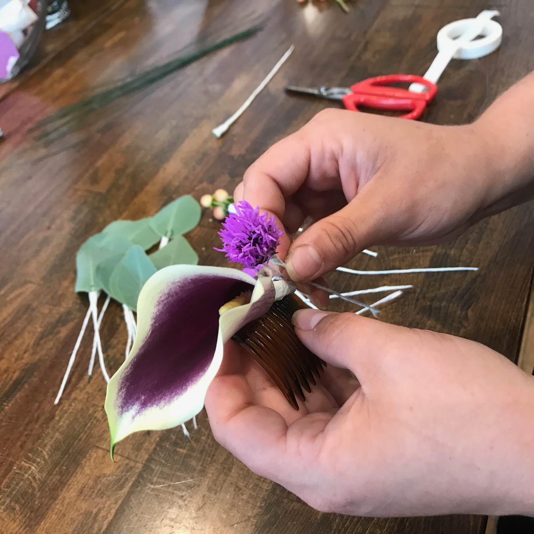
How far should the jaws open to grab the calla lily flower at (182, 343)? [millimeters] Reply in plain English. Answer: The calla lily flower at (182, 343) has a width of 49 mm.
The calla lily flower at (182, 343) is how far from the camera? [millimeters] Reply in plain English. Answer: Seen from the camera, the calla lily flower at (182, 343) lies at a depth of 321 mm.
